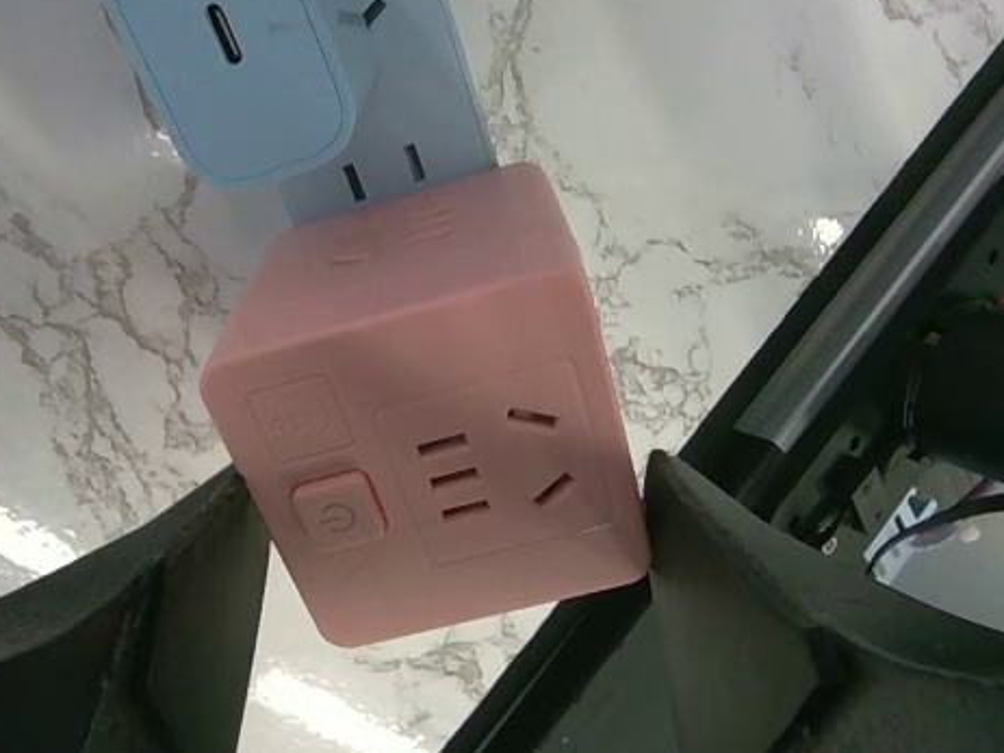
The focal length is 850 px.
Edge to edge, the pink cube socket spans 0.057 m.
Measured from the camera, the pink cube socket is 0.125 m away.
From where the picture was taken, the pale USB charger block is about 0.123 m away.
